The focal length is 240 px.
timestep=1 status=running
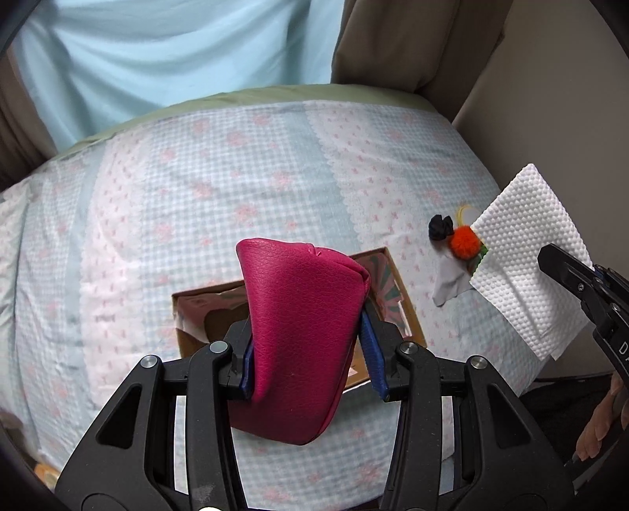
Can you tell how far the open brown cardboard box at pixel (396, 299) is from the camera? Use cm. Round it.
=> The open brown cardboard box at pixel (396, 299) appears at a camera distance of 35 centimeters.
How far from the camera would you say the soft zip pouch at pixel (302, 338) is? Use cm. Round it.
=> In camera coordinates, the soft zip pouch at pixel (302, 338) has a depth of 9 centimeters.
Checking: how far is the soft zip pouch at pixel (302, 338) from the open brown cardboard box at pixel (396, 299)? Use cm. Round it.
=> The distance of the soft zip pouch at pixel (302, 338) from the open brown cardboard box at pixel (396, 299) is about 30 centimeters.
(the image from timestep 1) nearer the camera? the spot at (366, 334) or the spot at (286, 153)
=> Of the two, the spot at (366, 334) and the spot at (286, 153), the one nearest the camera is the spot at (366, 334).
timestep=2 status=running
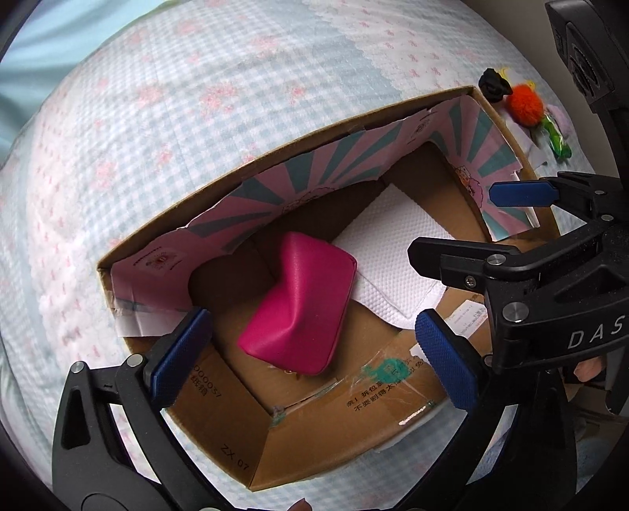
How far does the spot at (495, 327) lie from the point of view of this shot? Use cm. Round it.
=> In camera coordinates, the spot at (495, 327) has a depth of 5 centimeters.
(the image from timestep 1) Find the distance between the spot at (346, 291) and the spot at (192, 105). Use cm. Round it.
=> As the crow flies, the spot at (346, 291) to the spot at (192, 105) is 72 centimeters.
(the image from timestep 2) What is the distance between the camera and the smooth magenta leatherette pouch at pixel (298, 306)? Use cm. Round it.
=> The camera is separated from the smooth magenta leatherette pouch at pixel (298, 306) by 15 centimeters.
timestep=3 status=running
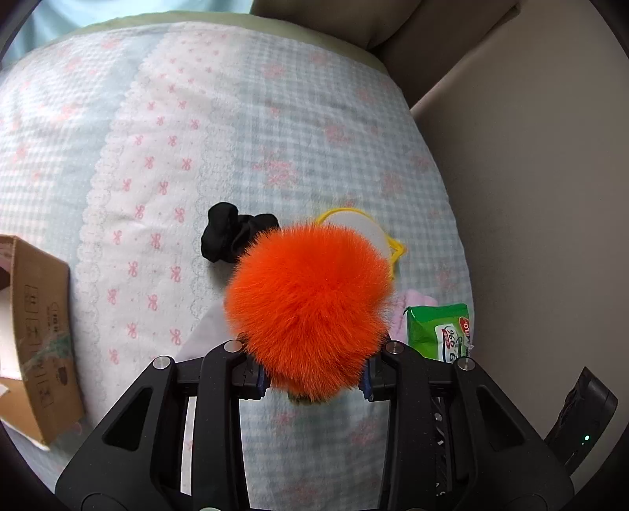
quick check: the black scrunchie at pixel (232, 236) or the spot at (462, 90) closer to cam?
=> In the comparison between the black scrunchie at pixel (232, 236) and the spot at (462, 90), the closer to the camera is the black scrunchie at pixel (232, 236).
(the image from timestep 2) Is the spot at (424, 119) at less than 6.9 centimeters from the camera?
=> no
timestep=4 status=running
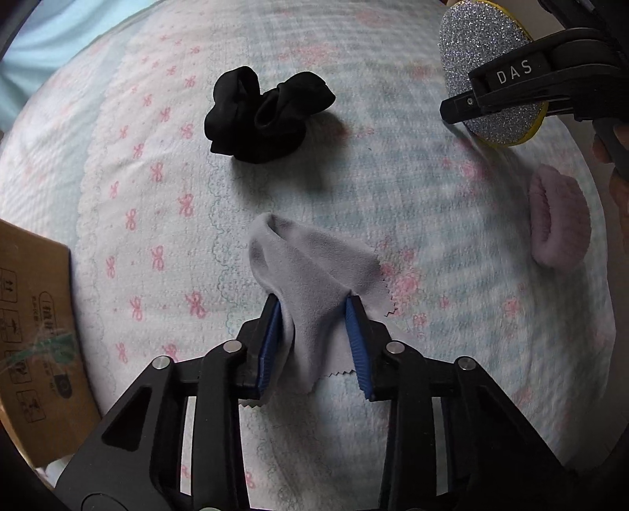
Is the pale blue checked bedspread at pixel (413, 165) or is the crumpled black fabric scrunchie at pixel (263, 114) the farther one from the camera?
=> Depth comparison of the pale blue checked bedspread at pixel (413, 165) and the crumpled black fabric scrunchie at pixel (263, 114): the farther is the pale blue checked bedspread.
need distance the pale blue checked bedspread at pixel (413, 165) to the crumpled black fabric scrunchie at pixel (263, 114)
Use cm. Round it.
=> Going straight from the pale blue checked bedspread at pixel (413, 165) to the crumpled black fabric scrunchie at pixel (263, 114) covers 9 centimeters.
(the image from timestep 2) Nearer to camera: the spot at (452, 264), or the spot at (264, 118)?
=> Out of the spot at (452, 264) and the spot at (264, 118), closest to the camera is the spot at (452, 264).
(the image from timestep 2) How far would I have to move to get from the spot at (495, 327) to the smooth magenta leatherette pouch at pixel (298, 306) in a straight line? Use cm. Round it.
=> A straight line from the spot at (495, 327) to the smooth magenta leatherette pouch at pixel (298, 306) would be 12 centimeters long.
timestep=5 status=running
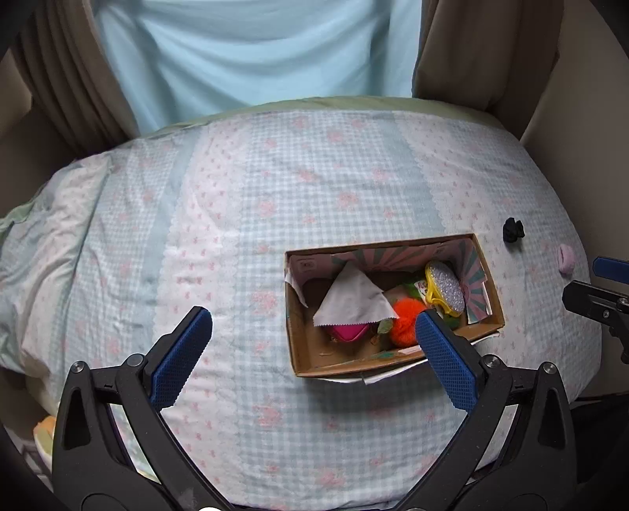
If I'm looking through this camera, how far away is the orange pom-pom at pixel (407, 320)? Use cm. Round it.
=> From the look of it, the orange pom-pom at pixel (407, 320) is 32 centimeters from the camera.
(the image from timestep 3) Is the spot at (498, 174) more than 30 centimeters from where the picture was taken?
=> yes
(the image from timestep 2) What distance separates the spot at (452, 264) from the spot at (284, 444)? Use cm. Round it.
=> The spot at (452, 264) and the spot at (284, 444) are 16 centimeters apart.
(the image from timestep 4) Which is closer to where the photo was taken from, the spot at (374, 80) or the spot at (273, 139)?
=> Looking at the spot at (374, 80) and the spot at (273, 139), the camera sits closer to the spot at (273, 139).
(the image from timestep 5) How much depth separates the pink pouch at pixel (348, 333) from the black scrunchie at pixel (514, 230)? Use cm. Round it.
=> Relative to the pink pouch at pixel (348, 333), the black scrunchie at pixel (514, 230) is further back by 7 centimeters.
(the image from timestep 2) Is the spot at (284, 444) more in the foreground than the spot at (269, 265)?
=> yes
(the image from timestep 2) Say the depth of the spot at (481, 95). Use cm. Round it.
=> The distance from the camera to the spot at (481, 95) is 15 centimeters.
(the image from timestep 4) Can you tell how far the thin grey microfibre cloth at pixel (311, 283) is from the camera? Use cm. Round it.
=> The image puts the thin grey microfibre cloth at pixel (311, 283) at a depth of 11 centimeters.
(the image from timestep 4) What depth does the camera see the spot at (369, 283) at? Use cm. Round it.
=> From where the picture was taken, the spot at (369, 283) is about 12 centimeters away.
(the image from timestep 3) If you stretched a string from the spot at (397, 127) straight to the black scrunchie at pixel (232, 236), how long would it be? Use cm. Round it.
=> Between the spot at (397, 127) and the black scrunchie at pixel (232, 236), the distance is 37 centimeters.
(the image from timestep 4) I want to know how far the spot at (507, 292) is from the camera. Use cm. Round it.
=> The distance between the lens and the spot at (507, 292) is 12 centimeters.
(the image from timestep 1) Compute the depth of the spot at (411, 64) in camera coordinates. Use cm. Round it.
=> Measured from the camera, the spot at (411, 64) is 63 centimeters away.
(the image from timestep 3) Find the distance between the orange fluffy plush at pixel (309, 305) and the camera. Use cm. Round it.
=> The orange fluffy plush at pixel (309, 305) appears at a camera distance of 7 centimeters.
